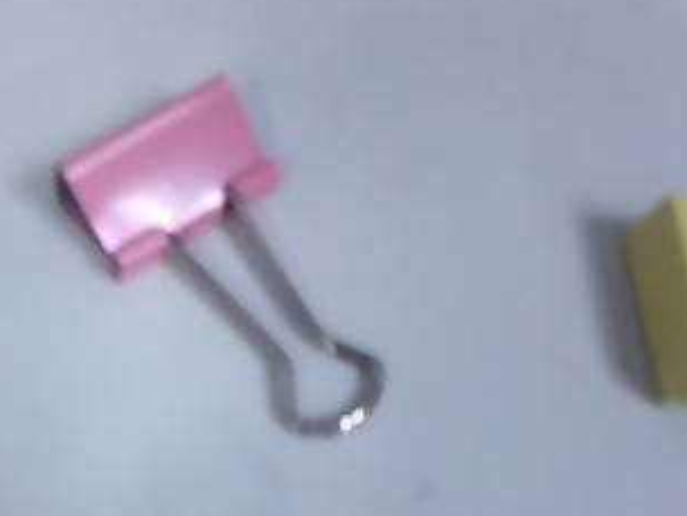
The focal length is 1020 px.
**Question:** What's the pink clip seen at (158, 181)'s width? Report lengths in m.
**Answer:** Approximately 0.015 meters.

